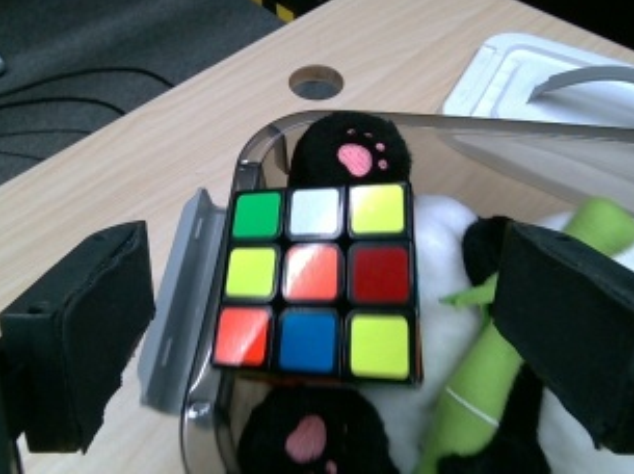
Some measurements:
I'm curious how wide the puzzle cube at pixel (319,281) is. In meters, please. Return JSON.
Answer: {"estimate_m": 0.060}
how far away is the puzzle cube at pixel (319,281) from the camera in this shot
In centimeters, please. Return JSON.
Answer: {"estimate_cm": 14.0}
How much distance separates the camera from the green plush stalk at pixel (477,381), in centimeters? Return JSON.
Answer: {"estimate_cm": 15.2}
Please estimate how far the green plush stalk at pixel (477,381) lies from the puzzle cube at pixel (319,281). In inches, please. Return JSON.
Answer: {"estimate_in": 2.6}
